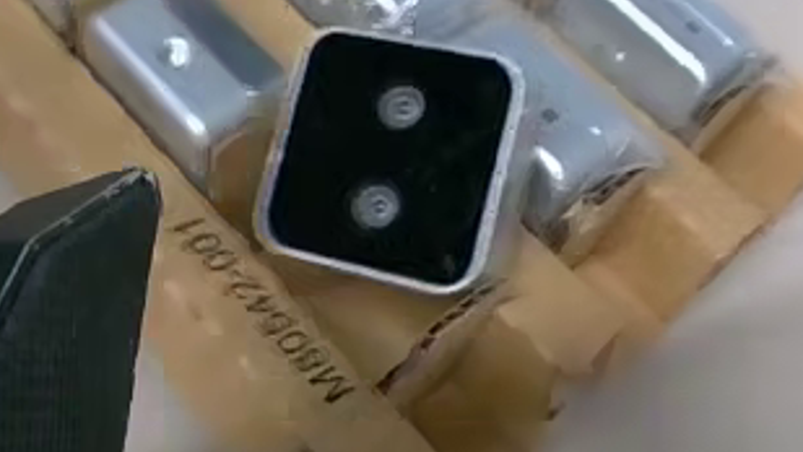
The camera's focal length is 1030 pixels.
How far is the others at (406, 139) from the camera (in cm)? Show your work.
Real size ≈ 4.2 cm
Endpoints: (371, 279), (431, 42)
Size in pixels = √((431 − 371)² + (279 − 42)²) = 244 px
Distance = focal length × real size ÷ size in pixels = 1030 × 4.2 ÷ 244 = 17.7 cm
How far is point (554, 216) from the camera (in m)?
0.192
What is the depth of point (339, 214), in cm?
17.2
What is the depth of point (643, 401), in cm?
21.9
